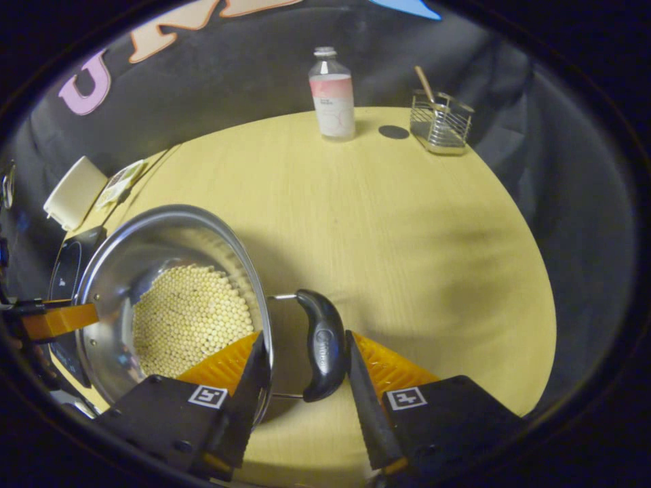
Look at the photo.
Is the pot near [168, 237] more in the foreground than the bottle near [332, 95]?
Yes.

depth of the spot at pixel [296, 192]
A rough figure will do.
27 cm.

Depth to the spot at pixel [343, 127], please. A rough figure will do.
30 cm.

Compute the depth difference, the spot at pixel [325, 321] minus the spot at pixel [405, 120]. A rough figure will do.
-24 cm.

